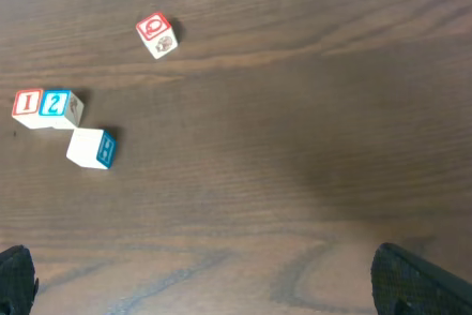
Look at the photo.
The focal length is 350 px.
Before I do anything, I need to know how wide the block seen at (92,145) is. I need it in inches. 1.6in.
